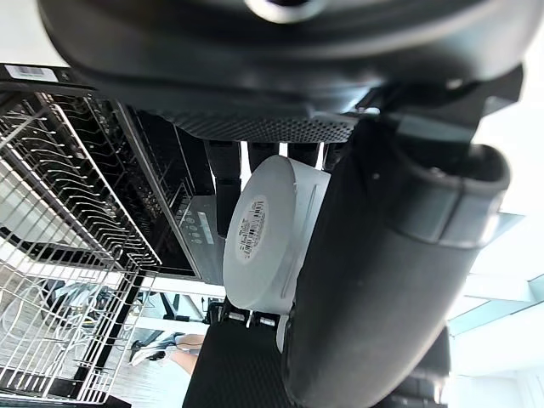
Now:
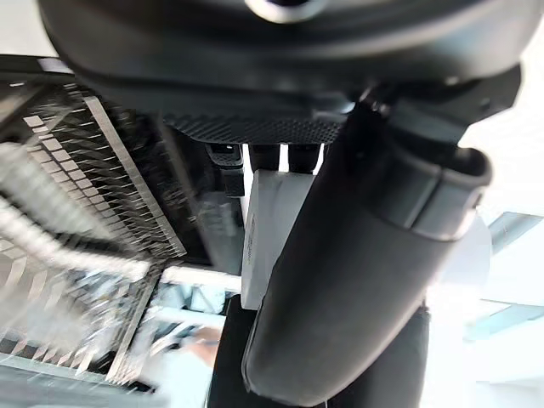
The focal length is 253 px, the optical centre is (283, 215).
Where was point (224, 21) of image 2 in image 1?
on the gripper
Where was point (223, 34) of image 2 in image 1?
on the gripper
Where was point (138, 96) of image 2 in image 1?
on the gripper
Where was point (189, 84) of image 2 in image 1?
on the gripper
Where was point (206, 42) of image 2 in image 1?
on the gripper
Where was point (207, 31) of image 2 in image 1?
on the gripper
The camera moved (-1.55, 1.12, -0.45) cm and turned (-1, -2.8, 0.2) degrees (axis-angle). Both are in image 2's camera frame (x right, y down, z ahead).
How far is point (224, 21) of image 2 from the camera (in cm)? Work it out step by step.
Same point in image 1: it moves with the camera, so can't triangulate
Estimated depth: about 3.7 cm
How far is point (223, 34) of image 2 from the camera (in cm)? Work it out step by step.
Same point in image 1: it moves with the camera, so can't triangulate
Estimated depth: about 3.8 cm
